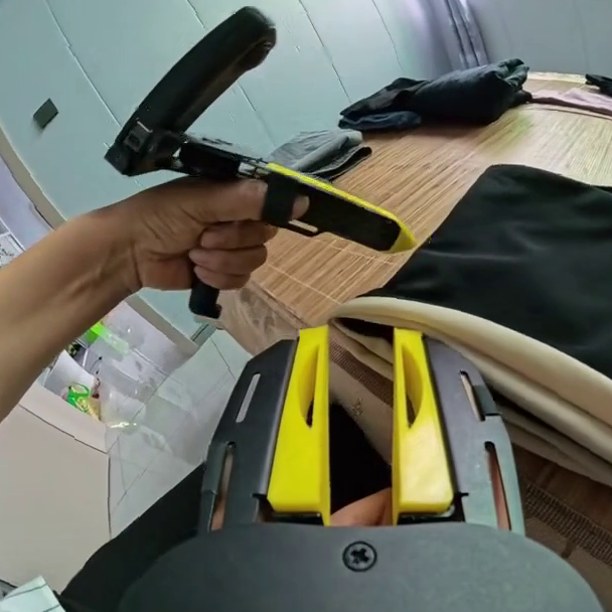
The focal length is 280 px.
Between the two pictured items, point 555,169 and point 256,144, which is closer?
point 555,169

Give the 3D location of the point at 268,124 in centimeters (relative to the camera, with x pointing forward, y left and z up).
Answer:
(134.4, 23.5, 95.5)

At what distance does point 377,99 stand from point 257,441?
37.05 inches

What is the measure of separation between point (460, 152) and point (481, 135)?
10.3cm

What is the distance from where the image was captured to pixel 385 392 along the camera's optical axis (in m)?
0.189

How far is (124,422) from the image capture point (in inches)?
65.54

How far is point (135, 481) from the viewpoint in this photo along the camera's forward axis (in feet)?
4.041

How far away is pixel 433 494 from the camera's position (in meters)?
0.051

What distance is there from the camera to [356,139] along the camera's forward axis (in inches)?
23.39

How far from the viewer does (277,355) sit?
10.2cm

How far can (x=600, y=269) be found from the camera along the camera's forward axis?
14.1cm

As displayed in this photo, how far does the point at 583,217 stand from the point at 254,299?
41.0 centimetres

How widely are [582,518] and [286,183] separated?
251 mm

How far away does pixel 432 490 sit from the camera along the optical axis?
52mm

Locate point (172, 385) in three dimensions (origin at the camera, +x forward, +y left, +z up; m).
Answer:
(1.601, 0.830, -0.451)

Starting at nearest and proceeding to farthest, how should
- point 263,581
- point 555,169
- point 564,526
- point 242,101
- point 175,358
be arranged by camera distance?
point 263,581
point 564,526
point 555,169
point 242,101
point 175,358

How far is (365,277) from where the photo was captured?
0.291m

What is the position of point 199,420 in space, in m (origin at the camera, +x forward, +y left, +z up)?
(1.256, 0.532, -0.528)

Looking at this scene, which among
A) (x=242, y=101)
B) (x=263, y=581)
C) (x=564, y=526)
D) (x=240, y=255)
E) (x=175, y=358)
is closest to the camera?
(x=263, y=581)

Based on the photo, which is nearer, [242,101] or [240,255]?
[240,255]

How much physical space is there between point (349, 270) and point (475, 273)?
0.480 ft

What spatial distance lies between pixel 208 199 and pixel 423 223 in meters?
0.249

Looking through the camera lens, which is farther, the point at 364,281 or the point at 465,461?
the point at 364,281
